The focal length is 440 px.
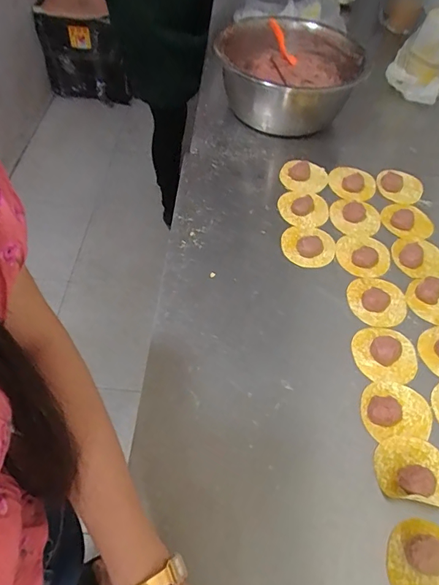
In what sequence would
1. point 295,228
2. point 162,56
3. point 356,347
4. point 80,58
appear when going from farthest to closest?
point 80,58 > point 162,56 > point 295,228 > point 356,347

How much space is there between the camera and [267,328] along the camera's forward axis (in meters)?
0.582

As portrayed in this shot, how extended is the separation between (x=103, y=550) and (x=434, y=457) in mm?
363

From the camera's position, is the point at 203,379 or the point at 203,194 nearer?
the point at 203,379

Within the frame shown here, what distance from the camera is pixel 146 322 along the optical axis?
4.837 feet

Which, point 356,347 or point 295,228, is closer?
point 356,347

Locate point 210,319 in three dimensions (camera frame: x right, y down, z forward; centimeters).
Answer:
(-1.2, 3.6, 58.8)

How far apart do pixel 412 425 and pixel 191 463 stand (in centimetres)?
26.0

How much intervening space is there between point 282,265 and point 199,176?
0.231m

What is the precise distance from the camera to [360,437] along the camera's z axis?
1.650 ft

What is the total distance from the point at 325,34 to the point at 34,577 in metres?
0.998

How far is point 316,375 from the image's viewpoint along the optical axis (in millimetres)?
550

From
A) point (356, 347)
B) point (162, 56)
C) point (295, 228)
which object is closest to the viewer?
point (356, 347)

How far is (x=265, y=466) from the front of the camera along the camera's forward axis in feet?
1.567

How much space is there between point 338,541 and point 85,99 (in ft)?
7.045

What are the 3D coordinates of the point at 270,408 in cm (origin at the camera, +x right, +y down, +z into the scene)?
(6.0, 13.7, 52.2)

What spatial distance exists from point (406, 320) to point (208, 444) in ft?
1.046

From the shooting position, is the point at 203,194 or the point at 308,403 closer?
the point at 308,403

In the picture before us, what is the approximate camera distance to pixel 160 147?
1495mm

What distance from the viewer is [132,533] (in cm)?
34.6

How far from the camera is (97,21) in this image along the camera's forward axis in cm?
196.8

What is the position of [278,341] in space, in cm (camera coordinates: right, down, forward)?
(7.6, 6.3, 57.4)

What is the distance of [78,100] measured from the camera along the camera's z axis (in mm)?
2095
